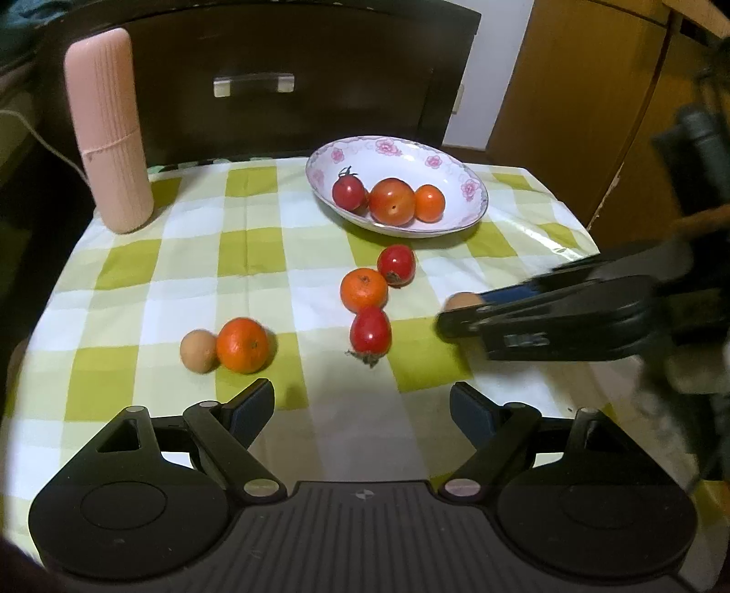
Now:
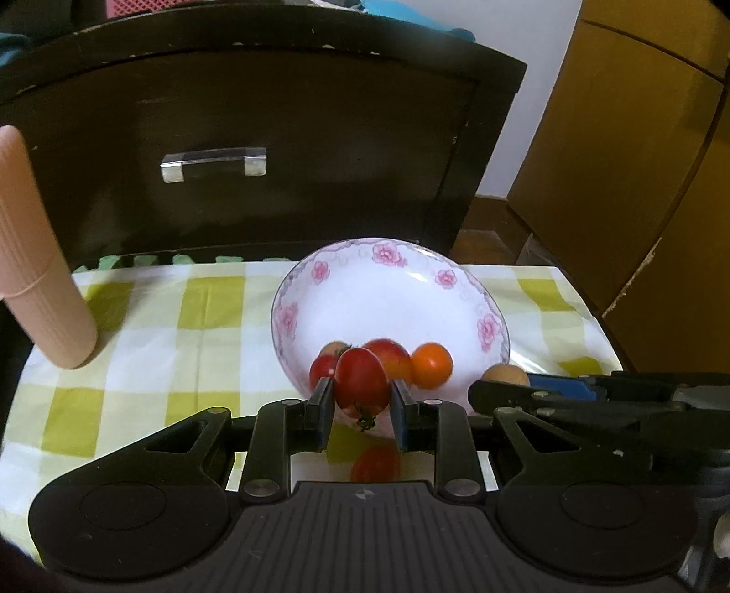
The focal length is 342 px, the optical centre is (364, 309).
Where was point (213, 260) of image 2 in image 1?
[248, 160]
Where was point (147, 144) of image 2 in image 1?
[203, 69]
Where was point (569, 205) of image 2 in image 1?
[541, 146]
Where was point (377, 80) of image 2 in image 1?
[372, 26]
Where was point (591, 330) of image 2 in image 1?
[559, 208]
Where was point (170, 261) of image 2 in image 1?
[211, 163]
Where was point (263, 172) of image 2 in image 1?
[291, 89]
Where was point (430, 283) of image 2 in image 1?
[421, 165]
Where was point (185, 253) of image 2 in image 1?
[222, 158]
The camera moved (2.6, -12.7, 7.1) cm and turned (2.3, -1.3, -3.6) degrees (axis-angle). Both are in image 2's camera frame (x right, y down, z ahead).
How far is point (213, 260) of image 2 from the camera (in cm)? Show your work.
In image 1: (248, 160)
Lens distortion: too large to triangulate
Depth by eye ≈ 31.0 cm
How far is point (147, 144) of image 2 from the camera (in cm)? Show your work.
In image 1: (203, 69)
Lens distortion: too large to triangulate
Depth by eye ≈ 22.3 cm
